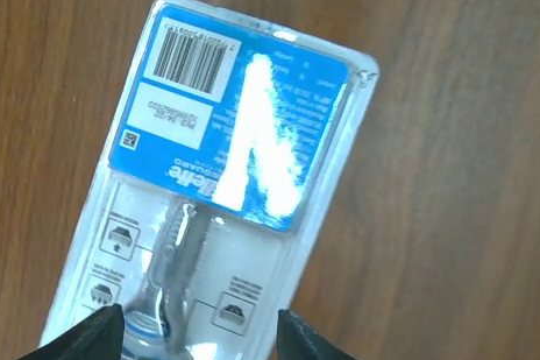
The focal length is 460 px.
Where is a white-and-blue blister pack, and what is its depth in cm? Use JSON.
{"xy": [237, 118], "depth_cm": 17.9}
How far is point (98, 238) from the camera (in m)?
0.21
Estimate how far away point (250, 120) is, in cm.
17.8
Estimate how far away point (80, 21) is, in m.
0.21
